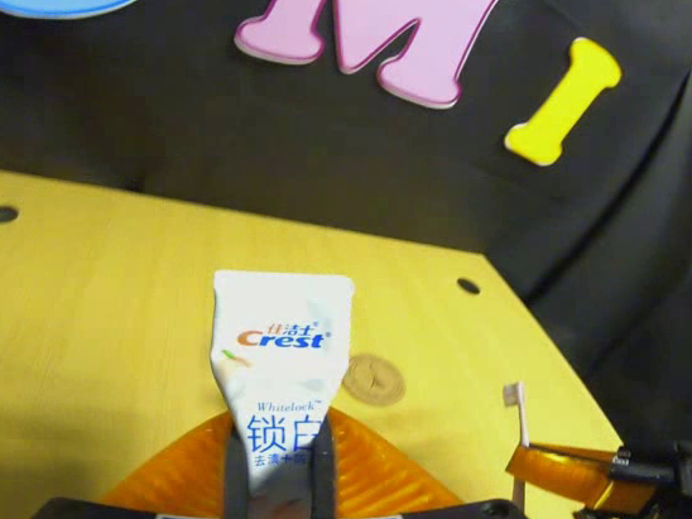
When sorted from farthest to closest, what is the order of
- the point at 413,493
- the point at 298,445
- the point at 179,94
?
1. the point at 179,94
2. the point at 298,445
3. the point at 413,493

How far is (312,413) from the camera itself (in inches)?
4.86

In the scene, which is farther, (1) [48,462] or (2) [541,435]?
(2) [541,435]

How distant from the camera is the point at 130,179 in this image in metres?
0.57

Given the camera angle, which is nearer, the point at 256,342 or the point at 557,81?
the point at 256,342

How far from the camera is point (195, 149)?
0.56 meters

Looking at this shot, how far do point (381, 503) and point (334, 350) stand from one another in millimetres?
60

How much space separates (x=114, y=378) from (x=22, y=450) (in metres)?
0.14

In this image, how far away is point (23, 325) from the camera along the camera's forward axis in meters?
0.34

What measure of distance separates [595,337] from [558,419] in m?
0.63

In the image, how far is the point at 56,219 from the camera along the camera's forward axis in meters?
0.49

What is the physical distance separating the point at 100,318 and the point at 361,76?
49.5 cm

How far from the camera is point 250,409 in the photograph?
0.12 metres

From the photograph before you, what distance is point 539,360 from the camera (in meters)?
0.67

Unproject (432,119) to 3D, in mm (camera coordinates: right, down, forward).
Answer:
(142, -244, 588)

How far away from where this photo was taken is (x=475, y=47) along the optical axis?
50.6 cm

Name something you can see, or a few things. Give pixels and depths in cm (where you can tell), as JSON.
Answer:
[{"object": "wooden desktop", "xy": [9, 354], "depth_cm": 30.3}, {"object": "toothpaste", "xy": [282, 366], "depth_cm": 12.6}, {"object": "round coaster", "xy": [375, 380], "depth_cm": 49.7}, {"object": "toothbrush", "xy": [514, 397]}]

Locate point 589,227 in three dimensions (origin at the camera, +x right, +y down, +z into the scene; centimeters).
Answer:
(61.8, -7.7, 88.5)
